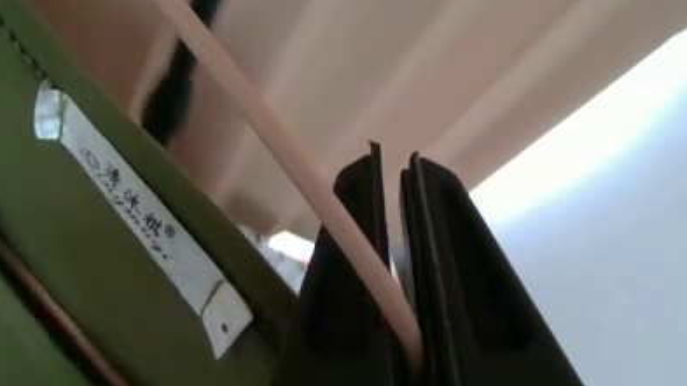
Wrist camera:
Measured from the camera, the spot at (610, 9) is 79.4 centimeters away.
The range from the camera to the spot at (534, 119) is 103.2 centimeters.
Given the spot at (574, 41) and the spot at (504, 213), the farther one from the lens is the spot at (504, 213).
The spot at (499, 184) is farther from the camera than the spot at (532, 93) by 18.7 centimeters.
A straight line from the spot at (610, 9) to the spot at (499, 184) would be 42.9 centimeters long.
